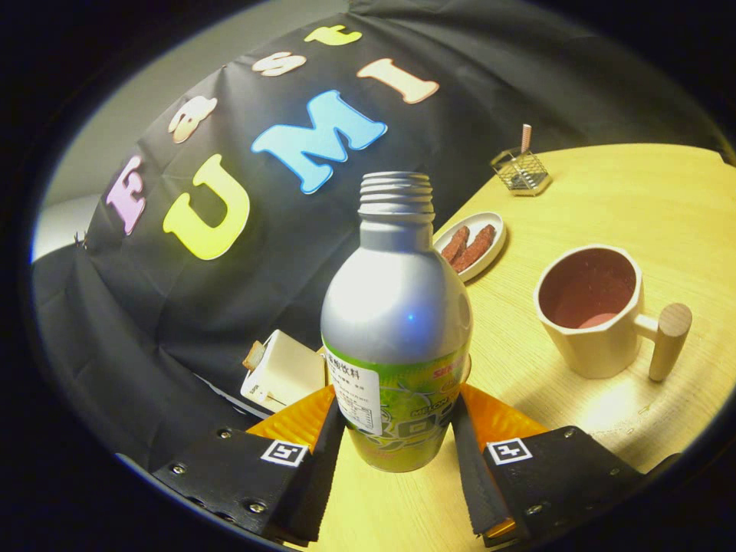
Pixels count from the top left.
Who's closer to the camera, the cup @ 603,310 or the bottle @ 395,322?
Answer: The bottle
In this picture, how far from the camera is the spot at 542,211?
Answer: 38.9 cm
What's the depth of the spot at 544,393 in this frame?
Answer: 17.2 cm
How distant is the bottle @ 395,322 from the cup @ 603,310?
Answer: 22.2 cm
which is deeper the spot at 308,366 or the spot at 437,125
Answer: The spot at 437,125
